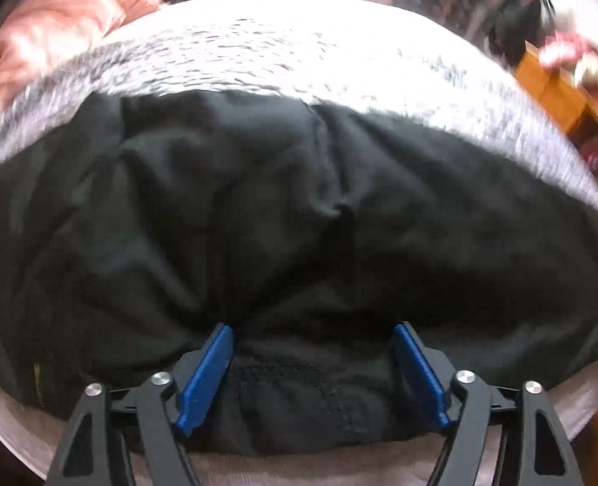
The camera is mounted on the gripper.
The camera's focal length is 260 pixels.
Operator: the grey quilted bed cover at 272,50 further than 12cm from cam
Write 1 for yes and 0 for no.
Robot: 1
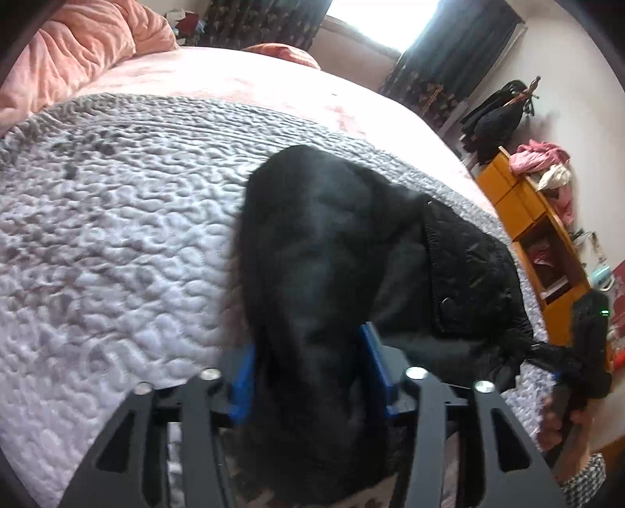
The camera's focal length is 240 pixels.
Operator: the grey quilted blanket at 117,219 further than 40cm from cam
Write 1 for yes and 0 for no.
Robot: 0
